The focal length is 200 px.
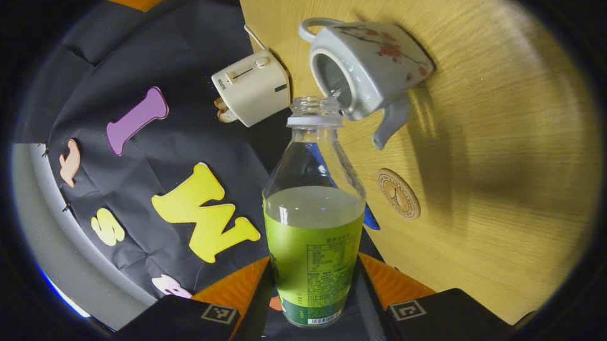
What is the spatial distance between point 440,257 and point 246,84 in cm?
54.1

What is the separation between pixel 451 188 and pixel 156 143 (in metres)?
0.765

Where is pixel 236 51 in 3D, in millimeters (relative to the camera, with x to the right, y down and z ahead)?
(-225, -447, 510)

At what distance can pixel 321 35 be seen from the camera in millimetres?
102

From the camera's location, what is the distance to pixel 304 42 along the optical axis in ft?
0.891

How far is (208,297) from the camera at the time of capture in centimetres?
7.3

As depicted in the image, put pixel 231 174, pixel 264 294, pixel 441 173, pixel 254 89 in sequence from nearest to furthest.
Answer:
1. pixel 264 294
2. pixel 441 173
3. pixel 254 89
4. pixel 231 174

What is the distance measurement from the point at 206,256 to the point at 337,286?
67.3 cm

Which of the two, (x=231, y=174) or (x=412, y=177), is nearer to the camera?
(x=412, y=177)

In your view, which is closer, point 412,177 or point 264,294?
point 264,294

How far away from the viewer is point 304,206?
0.092m

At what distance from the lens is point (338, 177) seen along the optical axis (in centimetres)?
9.9

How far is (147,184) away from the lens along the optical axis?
54.4 centimetres

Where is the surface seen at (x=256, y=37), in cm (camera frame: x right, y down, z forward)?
(-14.2, -44.7, 44.4)

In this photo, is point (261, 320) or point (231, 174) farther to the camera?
point (231, 174)

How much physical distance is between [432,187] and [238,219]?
546mm

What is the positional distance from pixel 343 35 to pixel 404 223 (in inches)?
16.14

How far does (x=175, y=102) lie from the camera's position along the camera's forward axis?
1.710ft

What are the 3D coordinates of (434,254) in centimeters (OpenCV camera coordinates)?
(26.1, 19.0, 29.7)

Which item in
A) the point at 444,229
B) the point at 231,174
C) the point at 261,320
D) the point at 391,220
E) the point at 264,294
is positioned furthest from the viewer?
the point at 231,174

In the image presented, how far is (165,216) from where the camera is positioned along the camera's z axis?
56.1 cm

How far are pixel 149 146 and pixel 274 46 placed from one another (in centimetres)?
53.6

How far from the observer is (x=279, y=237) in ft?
0.319
